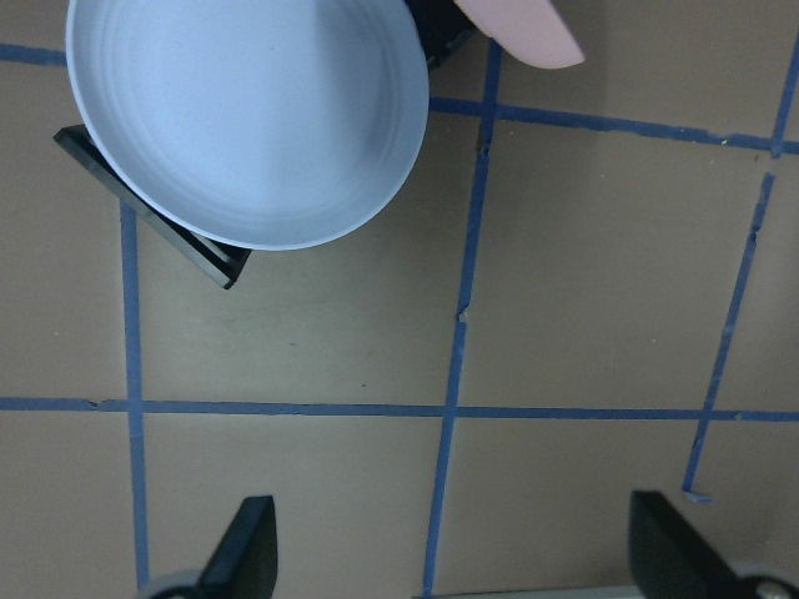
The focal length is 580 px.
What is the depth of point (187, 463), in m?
0.469
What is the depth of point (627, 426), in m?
0.535
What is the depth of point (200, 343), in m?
0.438
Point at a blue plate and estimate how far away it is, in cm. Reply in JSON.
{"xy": [251, 119], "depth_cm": 36.8}
